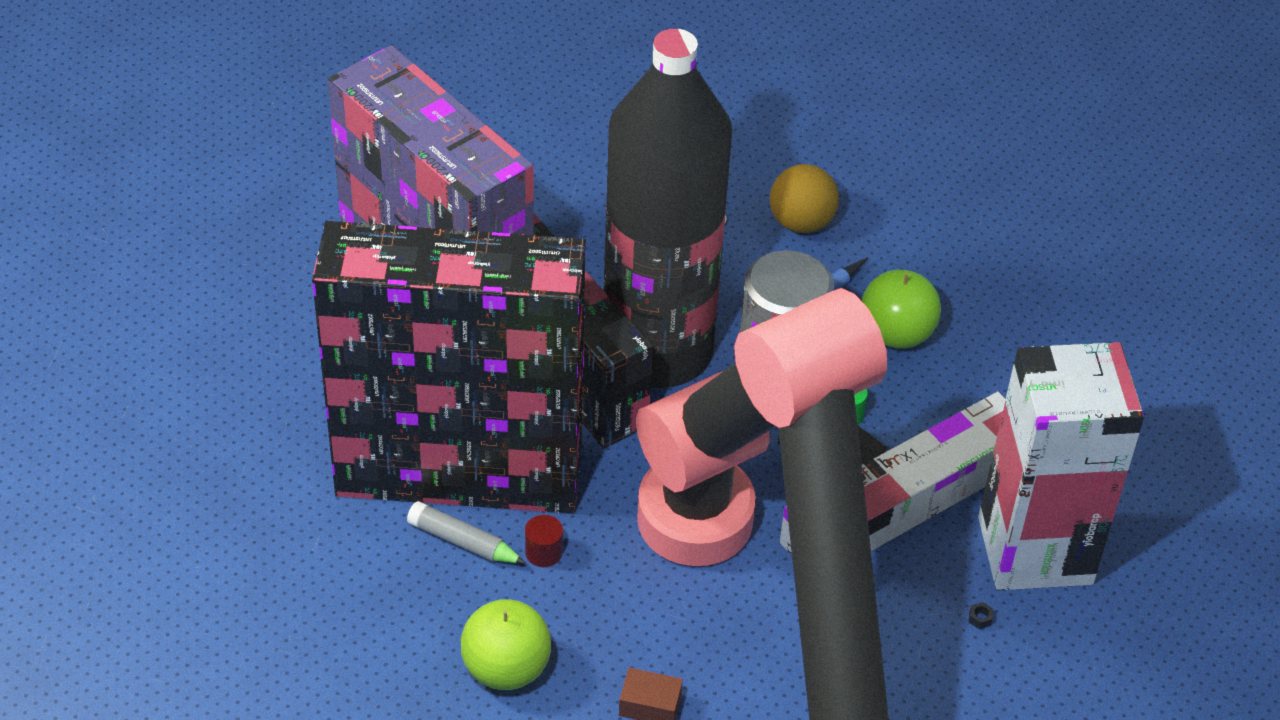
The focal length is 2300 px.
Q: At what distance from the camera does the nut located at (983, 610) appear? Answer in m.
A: Its depth is about 1.65 m.
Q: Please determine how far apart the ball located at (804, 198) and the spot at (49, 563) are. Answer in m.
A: That's roughly 0.65 m.
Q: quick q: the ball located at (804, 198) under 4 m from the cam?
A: yes
